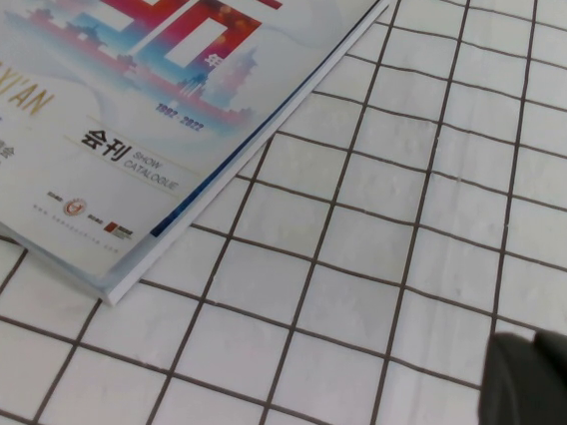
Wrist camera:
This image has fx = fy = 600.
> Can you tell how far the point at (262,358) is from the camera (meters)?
approx. 0.297 m
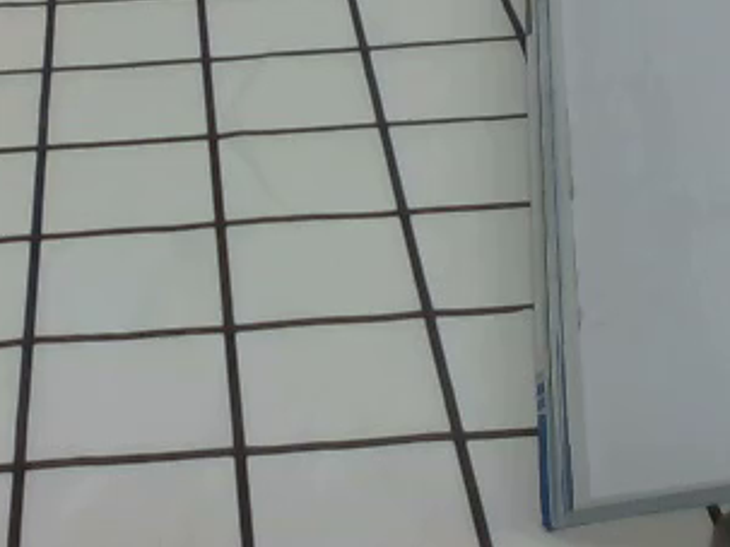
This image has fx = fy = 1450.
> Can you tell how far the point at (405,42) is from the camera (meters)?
approx. 0.473 m
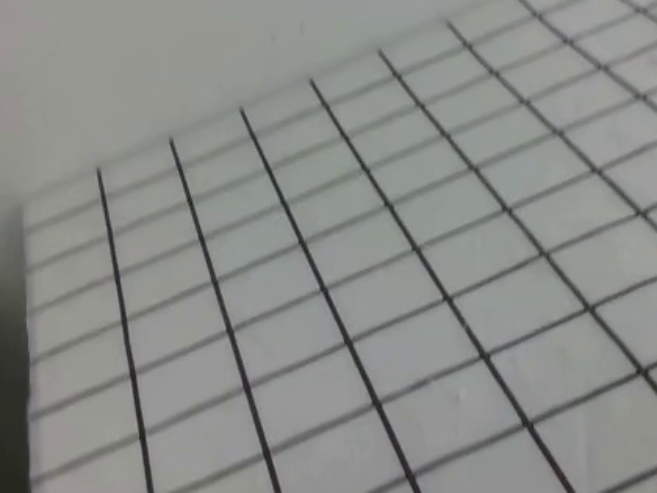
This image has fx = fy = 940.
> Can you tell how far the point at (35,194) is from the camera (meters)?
approx. 0.620 m
